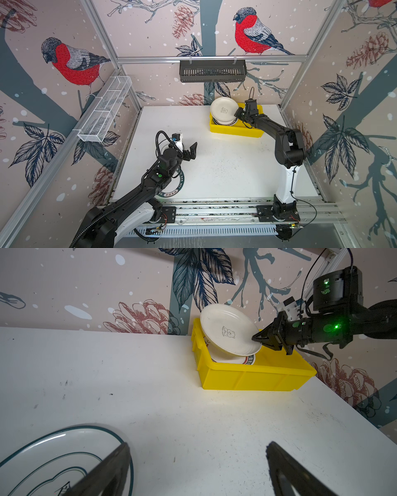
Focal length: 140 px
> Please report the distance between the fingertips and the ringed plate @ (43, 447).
27.9 cm from the fingertips.
